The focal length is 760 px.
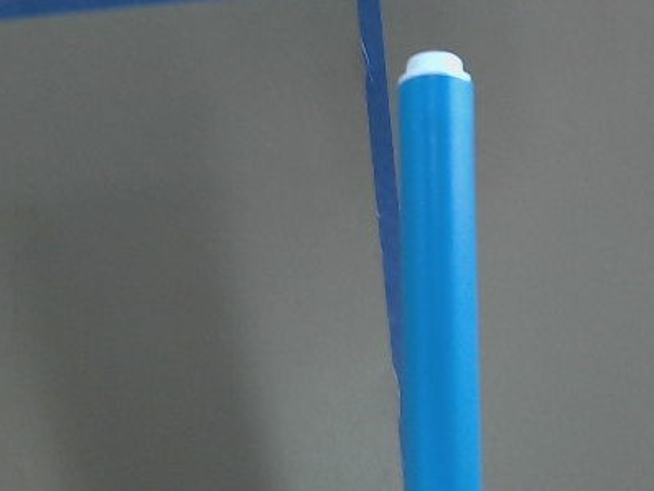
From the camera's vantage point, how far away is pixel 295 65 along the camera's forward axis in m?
0.340

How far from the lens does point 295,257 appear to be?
0.346m

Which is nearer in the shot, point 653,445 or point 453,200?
point 453,200

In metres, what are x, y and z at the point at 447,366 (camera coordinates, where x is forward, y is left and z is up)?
(0.137, -0.022, -0.022)

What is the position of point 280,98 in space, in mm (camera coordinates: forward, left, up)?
(341, 20, 66)

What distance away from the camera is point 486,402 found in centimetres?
34.8

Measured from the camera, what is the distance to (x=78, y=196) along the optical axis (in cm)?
34.7

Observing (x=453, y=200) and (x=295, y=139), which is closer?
(x=453, y=200)

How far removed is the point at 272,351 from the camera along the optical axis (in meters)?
0.349

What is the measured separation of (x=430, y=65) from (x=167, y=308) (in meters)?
0.238

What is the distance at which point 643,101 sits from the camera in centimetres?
33.5

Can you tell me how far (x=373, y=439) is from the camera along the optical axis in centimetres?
35.1

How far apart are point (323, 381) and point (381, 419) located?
0.105 ft

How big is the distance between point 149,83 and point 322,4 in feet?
0.276

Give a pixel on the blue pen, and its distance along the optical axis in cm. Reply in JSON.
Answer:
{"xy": [442, 335], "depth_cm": 13.7}

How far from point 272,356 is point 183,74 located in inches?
5.20

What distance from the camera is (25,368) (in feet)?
1.160
